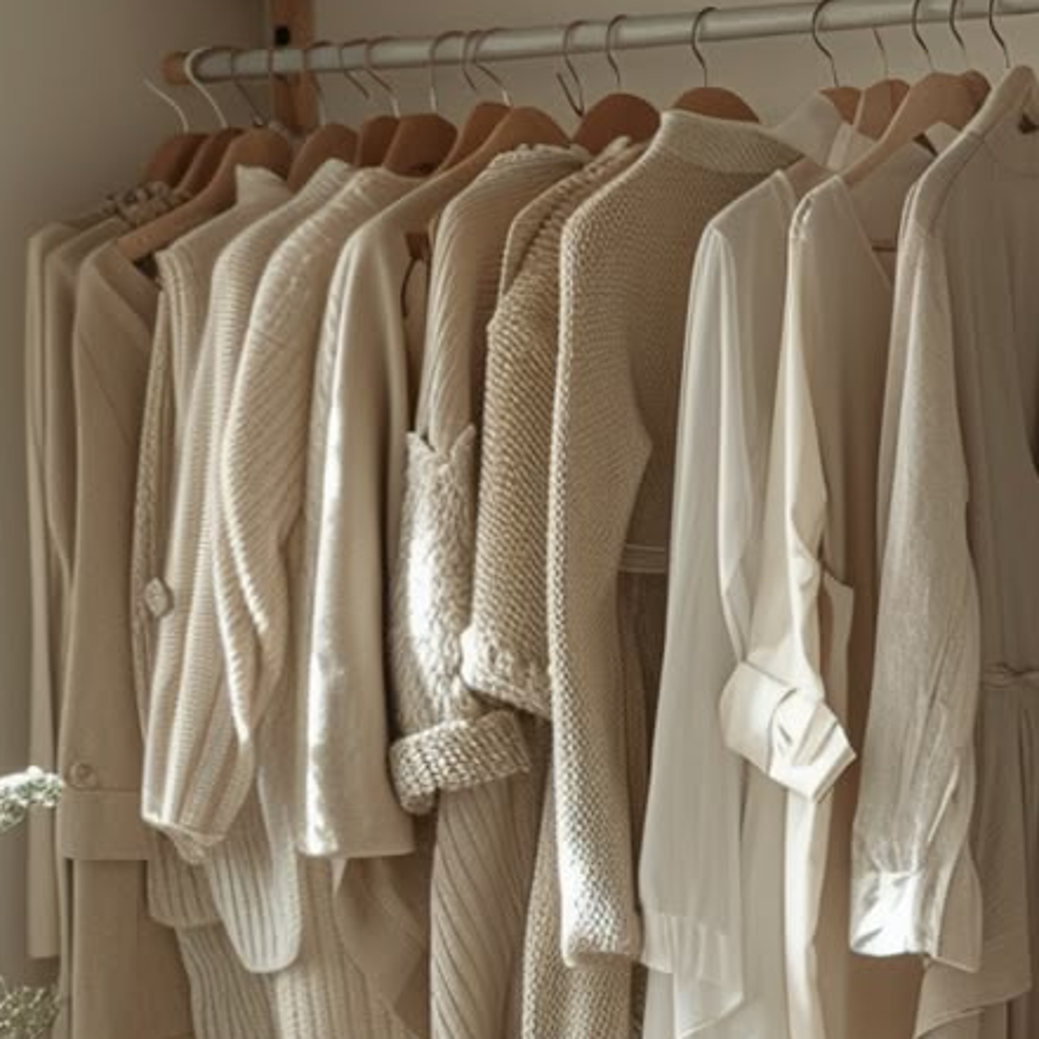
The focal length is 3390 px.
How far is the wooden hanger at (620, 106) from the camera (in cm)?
344.9
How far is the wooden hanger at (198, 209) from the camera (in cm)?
360.2
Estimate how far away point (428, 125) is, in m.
3.578
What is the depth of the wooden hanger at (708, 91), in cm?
340.2
